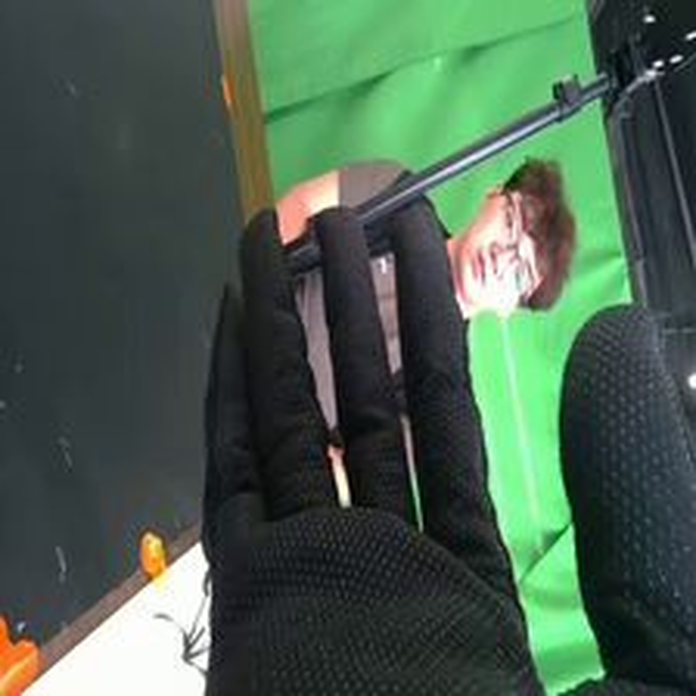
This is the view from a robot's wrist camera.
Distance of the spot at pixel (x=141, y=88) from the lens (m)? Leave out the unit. 0.274
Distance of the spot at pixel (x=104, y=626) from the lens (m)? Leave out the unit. 0.183
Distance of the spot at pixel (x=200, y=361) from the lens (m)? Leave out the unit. 0.306
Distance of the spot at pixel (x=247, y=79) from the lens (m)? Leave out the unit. 0.521
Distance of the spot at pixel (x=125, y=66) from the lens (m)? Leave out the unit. 0.258
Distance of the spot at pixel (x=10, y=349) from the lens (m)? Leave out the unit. 0.159
